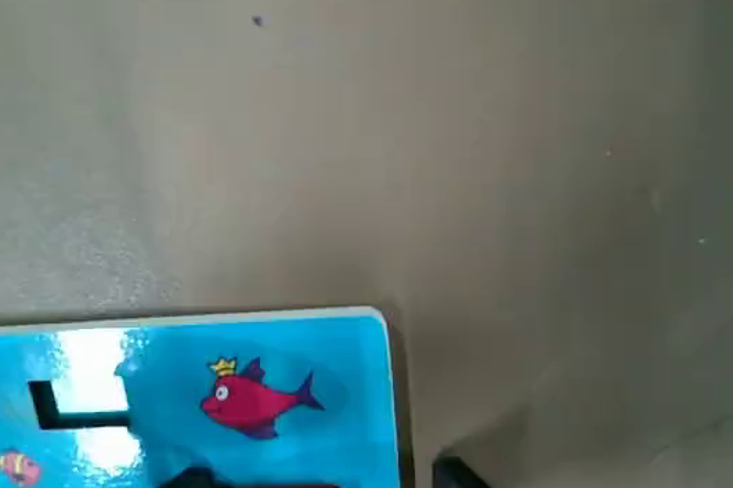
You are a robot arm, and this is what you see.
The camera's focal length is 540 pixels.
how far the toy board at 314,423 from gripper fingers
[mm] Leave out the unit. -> 24
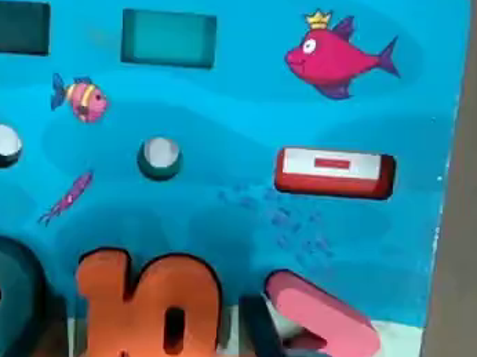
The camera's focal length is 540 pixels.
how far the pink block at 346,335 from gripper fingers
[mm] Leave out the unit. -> 55
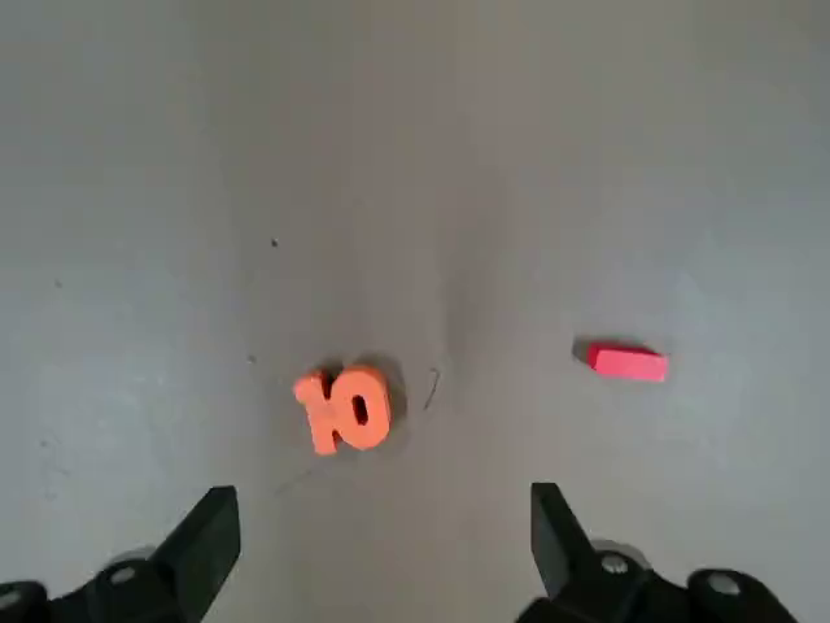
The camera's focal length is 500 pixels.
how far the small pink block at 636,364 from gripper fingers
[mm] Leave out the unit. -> 128
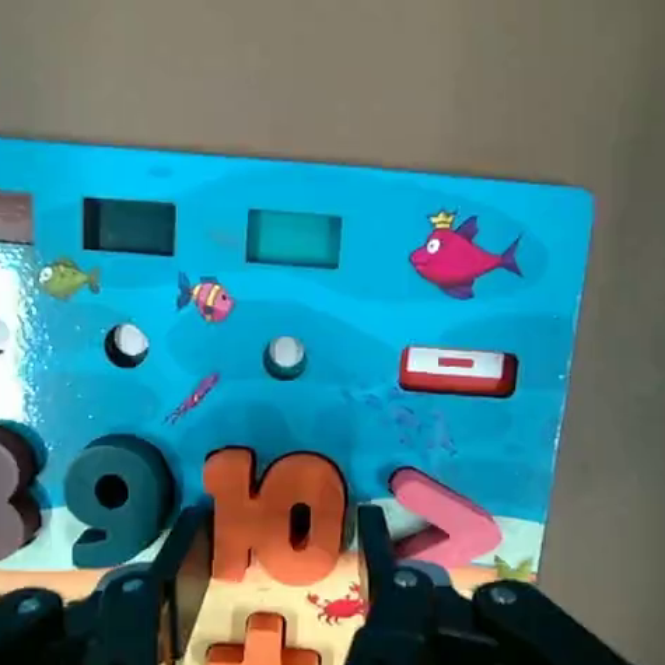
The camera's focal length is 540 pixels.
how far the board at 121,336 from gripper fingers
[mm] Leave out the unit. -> 73
